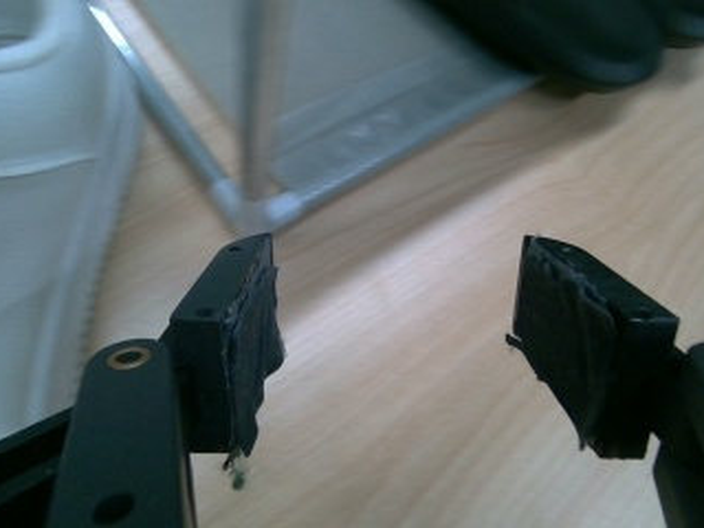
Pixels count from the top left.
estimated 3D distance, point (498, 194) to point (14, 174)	209 millimeters
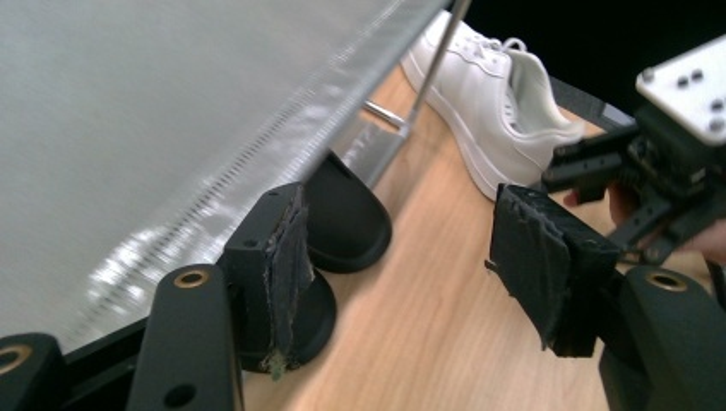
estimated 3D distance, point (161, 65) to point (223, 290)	141 millimeters
